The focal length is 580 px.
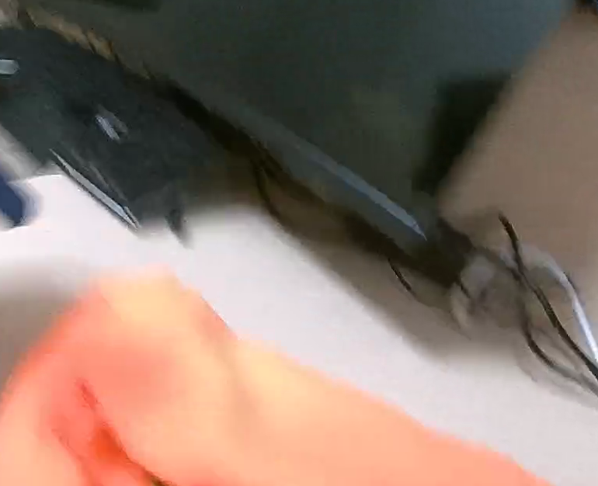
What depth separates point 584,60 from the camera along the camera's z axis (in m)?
0.437

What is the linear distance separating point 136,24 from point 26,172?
138 mm

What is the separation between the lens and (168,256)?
385 mm

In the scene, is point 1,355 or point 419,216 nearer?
point 1,355

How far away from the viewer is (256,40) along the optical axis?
14.70 inches

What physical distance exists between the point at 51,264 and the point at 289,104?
0.571ft

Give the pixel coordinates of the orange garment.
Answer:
[213,418]

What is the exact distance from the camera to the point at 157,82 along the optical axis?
49.9 cm

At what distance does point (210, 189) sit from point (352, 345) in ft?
0.573

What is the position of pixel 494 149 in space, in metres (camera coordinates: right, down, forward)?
(0.169, -0.088, 0.495)

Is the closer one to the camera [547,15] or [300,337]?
[547,15]

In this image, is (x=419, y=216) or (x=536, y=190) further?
(x=536, y=190)

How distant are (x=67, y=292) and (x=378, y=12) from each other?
23.8 centimetres

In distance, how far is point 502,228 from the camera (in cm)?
49.7

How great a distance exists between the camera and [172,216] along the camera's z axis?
0.411m

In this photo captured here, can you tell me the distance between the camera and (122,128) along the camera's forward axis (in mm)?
435

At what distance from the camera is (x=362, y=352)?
370mm

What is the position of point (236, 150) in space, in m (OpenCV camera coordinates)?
(-0.052, -0.076, 0.470)
